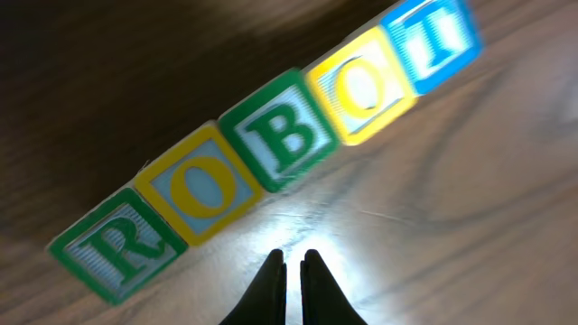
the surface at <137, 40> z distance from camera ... 104mm
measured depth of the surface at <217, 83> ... 113mm
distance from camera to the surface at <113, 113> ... 107mm
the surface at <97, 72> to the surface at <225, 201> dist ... 66mm
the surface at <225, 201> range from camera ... 93mm
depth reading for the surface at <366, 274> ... 147mm
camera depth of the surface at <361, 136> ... 100mm
